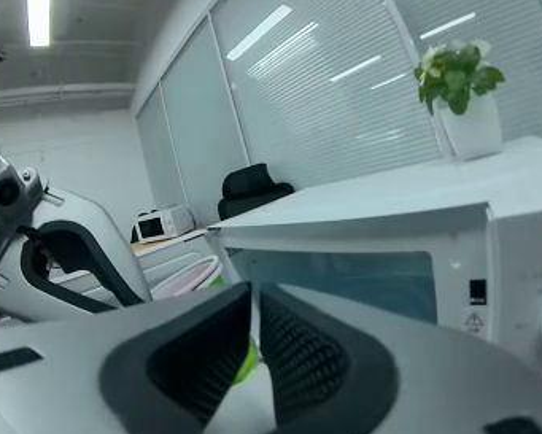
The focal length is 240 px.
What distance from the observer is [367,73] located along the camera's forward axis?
0.85 metres

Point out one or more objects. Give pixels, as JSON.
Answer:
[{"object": "cup", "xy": [186, 277]}]

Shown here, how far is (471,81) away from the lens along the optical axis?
18.4 centimetres

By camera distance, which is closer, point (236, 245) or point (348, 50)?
point (236, 245)

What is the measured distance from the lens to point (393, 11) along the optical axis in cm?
66.8

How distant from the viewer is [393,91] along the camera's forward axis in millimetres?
811

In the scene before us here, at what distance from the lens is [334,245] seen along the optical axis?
0.22 meters

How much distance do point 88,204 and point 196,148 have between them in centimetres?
196.3

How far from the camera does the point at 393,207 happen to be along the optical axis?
0.18m

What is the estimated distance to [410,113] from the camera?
804 mm

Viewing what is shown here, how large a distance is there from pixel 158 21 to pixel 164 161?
1564 millimetres

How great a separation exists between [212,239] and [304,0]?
1.24 metres

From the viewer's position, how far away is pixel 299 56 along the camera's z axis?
3.358 feet

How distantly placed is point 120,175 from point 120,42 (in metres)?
1.80

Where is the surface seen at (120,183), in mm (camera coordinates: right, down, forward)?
(-2031, -378, 2872)

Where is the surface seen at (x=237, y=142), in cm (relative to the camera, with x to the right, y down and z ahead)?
(-22.7, -50.1, 155.0)

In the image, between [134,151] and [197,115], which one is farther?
[134,151]

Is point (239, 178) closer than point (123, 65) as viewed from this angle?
Yes
